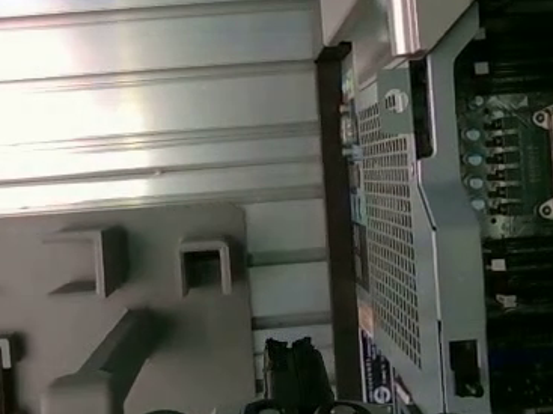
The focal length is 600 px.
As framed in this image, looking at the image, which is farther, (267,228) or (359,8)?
(267,228)

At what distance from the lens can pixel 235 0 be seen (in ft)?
1.20

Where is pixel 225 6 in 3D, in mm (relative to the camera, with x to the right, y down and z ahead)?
(-32, -125, 366)

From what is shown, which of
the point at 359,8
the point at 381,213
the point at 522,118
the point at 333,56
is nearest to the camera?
the point at 359,8

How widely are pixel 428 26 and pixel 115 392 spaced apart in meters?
0.18

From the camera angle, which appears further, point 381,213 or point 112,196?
point 112,196

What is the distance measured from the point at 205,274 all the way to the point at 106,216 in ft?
0.24

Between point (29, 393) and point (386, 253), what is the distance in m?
0.24

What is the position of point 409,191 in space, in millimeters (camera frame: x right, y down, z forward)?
(52, -6, 234)

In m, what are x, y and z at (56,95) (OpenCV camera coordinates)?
(-0.137, -0.069, 0.363)

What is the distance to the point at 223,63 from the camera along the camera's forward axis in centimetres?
36.8

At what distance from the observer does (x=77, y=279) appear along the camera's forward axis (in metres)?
0.36

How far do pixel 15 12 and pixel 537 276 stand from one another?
1.172 feet

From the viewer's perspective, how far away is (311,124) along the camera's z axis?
0.37 m

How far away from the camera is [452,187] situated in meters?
0.22

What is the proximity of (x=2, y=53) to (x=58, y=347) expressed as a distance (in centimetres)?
18.5

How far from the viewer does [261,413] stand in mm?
119

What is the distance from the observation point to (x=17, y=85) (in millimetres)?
362

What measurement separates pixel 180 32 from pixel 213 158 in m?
0.08

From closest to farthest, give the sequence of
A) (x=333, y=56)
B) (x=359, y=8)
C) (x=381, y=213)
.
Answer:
1. (x=359, y=8)
2. (x=381, y=213)
3. (x=333, y=56)

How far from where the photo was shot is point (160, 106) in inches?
14.46

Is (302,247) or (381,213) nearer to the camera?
(381,213)

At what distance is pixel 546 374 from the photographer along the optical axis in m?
0.34
